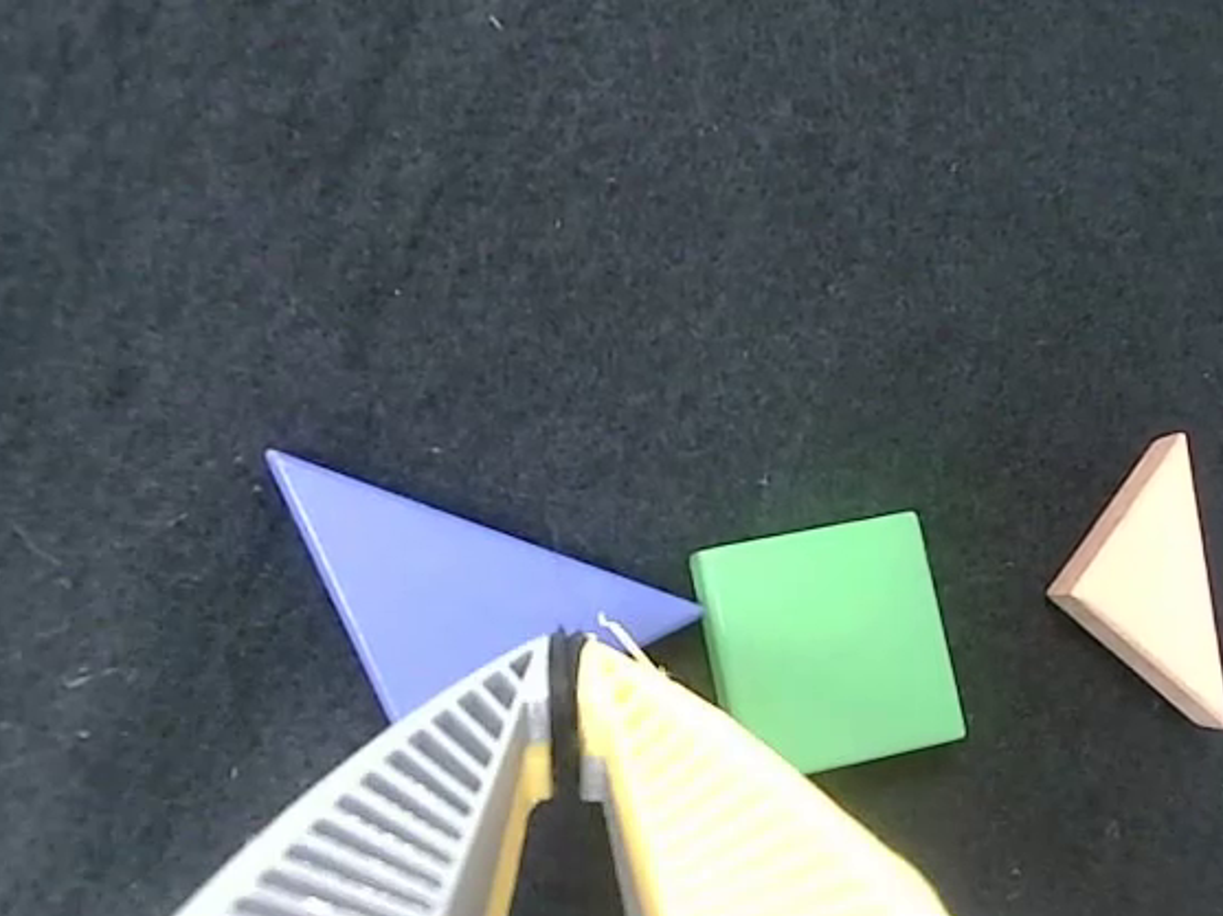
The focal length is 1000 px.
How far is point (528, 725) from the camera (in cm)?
11.6
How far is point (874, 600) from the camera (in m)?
0.149
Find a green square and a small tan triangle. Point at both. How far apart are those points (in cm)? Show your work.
Green square: at (828, 640), depth ~ 14.7 cm
Small tan triangle: at (1158, 585), depth ~ 15.9 cm
Difference across the image ~ 5.5 cm
Depth difference = 15.9 - 14.7 = 1.2 cm
Distance = sqrt(difference across the image**2 + depth difference**2) = sqrt(5.5**2 + 1.2**2) = 5.6 cm
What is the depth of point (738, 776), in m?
0.102
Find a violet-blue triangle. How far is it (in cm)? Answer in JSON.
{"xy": [435, 585], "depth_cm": 14.0}
